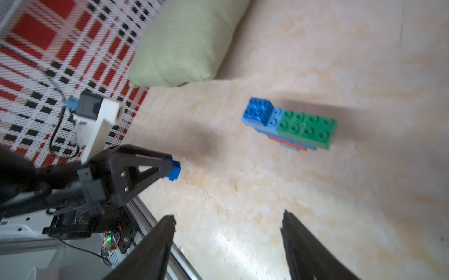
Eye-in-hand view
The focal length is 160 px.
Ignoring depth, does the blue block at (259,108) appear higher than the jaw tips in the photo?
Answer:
yes
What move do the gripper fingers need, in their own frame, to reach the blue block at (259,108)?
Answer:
right by 45 millimetres; up by 23 millimetres; forward by 154 millimetres
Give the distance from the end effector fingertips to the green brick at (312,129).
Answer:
154 millimetres
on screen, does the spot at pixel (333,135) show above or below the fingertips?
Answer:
above
